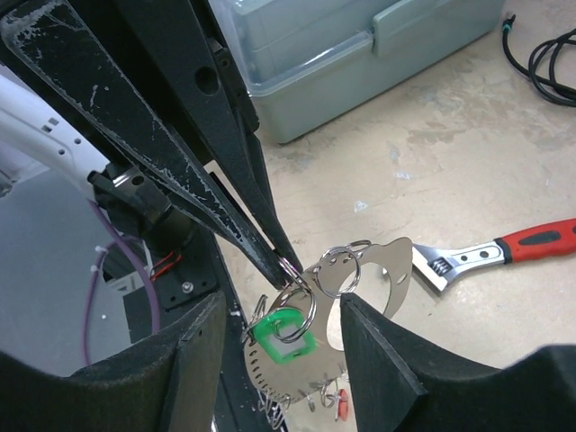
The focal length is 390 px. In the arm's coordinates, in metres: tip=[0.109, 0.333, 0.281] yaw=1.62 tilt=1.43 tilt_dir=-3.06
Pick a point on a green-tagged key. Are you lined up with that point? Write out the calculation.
Green-tagged key: pixel (284, 319)
Going straight down, the gripper lands at: (295, 312)
Error right in the image ≈ -0.004 m
Error up in the image ≈ -0.004 m
Image right, in the arm's axes = (cos(yaw), sin(yaw)) = (cos(1.62), sin(1.62)) = (-0.049, 0.999)
Image up, in the arm's axes = (-sin(yaw), cos(yaw)) = (-0.999, -0.049)
Move = error right × image right + error up × image up = -0.004 × (-0.049, 0.999) + (-0.004) × (-0.999, -0.049) = (0.004, -0.004) m
Target = tip + move = (0.109, 0.333) + (0.004, -0.004) = (0.113, 0.329) m
Length of the move = √(0.004² + (-0.004)²) = 0.006 m
Lined up (within 0.02 m)? 0.006 < 0.02, so yes
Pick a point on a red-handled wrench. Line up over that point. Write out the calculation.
Red-handled wrench: pixel (562, 238)
Going straight down, the gripper lands at: (295, 312)
Error right in the image ≈ 0.229 m
Error up in the image ≈ 0.146 m
Image right, in the arm's axes = (cos(yaw), sin(yaw)) = (cos(1.62), sin(1.62)) = (-0.049, 0.999)
Image up, in the arm's axes = (-sin(yaw), cos(yaw)) = (-0.999, -0.049)
Move = error right × image right + error up × image up = 0.229 × (-0.049, 0.999) + 0.146 × (-0.999, -0.049) = (-0.157, 0.222) m
Target = tip + move = (0.109, 0.333) + (-0.157, 0.222) = (-0.048, 0.555) m
Length of the move = √((-0.157)² + 0.222²) = 0.272 m
Already lined up (within 0.02 m)? 0.272 ≥ 0.02, so no
